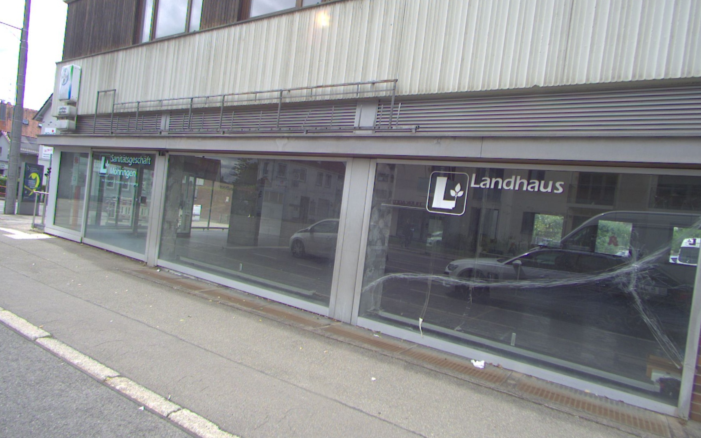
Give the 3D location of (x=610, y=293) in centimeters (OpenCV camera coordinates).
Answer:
(848, 233, 1288)

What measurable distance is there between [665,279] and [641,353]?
28.3 feet

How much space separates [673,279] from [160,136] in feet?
47.6

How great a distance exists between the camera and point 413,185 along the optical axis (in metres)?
17.7

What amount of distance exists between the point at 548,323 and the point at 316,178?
7962mm

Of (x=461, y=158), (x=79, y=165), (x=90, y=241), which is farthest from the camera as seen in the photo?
(x=79, y=165)

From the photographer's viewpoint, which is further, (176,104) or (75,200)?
(75,200)

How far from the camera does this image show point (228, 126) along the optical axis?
7.27m

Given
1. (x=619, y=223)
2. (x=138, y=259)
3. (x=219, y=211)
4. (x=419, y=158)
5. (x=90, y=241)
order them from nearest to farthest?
(x=419, y=158) → (x=138, y=259) → (x=90, y=241) → (x=619, y=223) → (x=219, y=211)

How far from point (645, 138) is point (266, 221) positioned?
1782cm

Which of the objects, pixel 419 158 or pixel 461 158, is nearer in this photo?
pixel 461 158

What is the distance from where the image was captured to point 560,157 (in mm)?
3994

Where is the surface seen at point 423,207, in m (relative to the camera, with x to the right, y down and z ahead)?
(3.25, -0.48, 17.82)

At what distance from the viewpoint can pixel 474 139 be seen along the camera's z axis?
4.48 m

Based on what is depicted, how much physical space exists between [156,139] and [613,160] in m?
7.60

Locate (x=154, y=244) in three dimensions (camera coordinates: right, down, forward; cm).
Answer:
(-403, 51, 833)

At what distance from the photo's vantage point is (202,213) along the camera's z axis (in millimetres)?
28540

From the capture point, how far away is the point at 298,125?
6336 millimetres

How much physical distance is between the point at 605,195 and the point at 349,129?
11.3 m

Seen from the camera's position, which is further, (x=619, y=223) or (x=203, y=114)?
(x=619, y=223)

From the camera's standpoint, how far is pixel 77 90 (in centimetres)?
1025

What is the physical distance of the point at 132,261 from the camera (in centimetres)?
874

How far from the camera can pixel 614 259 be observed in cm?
1286
